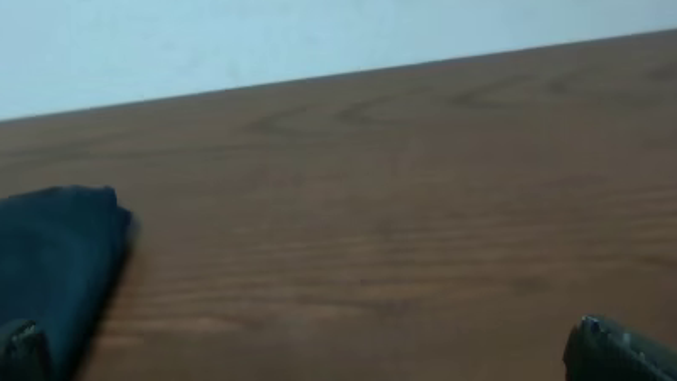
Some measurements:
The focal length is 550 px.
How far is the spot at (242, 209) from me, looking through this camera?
41.9 centimetres

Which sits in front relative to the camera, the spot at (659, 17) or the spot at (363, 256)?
the spot at (363, 256)

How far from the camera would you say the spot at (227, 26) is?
56.5 centimetres

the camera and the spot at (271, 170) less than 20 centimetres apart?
no

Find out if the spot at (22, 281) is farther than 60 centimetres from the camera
no

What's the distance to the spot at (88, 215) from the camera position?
35.9 centimetres

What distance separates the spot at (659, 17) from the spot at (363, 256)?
48.2 centimetres

